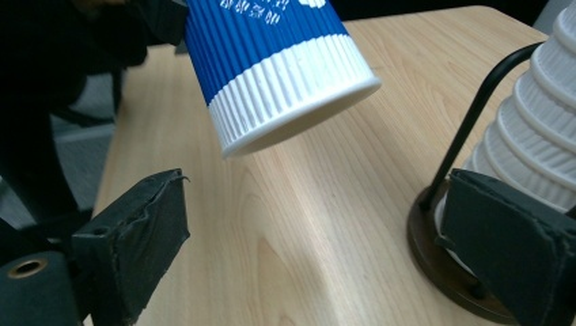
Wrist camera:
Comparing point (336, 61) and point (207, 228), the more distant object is point (207, 228).
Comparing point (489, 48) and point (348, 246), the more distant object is point (489, 48).
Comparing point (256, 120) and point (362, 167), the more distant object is point (362, 167).
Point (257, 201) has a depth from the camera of 24 centimeters.
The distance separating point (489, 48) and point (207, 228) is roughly 45 centimeters.
